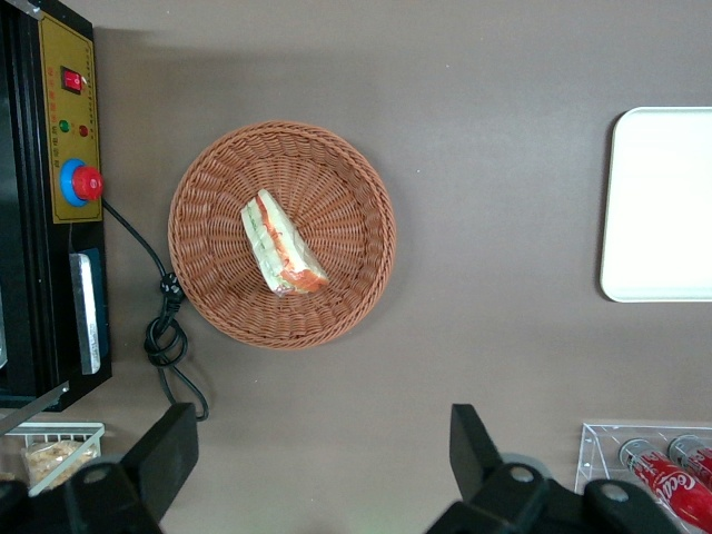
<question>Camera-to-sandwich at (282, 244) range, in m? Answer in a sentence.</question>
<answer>From the viewpoint of this photo, the sandwich at (282, 244) is 0.507 m away.</answer>
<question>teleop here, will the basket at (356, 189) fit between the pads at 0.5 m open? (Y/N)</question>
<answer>Y</answer>
